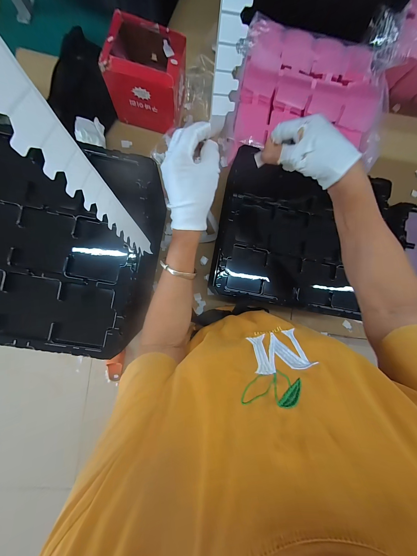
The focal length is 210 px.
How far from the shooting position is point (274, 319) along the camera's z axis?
1.120 ft

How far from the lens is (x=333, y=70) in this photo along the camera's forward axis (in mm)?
473

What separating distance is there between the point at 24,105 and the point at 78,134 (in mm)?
513

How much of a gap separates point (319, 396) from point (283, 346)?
2.83 inches

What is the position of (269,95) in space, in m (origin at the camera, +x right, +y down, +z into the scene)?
(0.135, -0.402, 0.468)

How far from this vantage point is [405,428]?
168mm

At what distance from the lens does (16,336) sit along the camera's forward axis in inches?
12.58

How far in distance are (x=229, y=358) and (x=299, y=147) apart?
28.3cm

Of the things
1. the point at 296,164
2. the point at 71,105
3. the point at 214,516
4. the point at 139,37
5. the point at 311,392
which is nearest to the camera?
the point at 214,516

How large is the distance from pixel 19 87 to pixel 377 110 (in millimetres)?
658

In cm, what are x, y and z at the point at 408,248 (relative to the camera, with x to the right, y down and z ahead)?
(52.7, -7.7, 55.8)

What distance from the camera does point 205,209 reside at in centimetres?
27.5

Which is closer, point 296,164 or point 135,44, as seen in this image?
point 296,164

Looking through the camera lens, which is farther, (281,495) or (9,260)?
(9,260)

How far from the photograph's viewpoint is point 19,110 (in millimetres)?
97

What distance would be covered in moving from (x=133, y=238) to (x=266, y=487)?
0.263m

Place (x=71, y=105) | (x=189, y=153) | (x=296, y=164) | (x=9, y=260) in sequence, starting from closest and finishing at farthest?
1. (x=189, y=153)
2. (x=296, y=164)
3. (x=9, y=260)
4. (x=71, y=105)

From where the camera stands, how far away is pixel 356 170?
25.3 centimetres

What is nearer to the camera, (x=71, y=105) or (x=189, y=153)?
(x=189, y=153)

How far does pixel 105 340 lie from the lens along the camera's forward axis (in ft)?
1.102

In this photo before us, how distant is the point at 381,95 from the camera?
0.467 meters

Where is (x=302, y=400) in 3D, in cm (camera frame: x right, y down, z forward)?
(8.9, 11.6, 20.1)

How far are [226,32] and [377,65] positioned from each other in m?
0.502
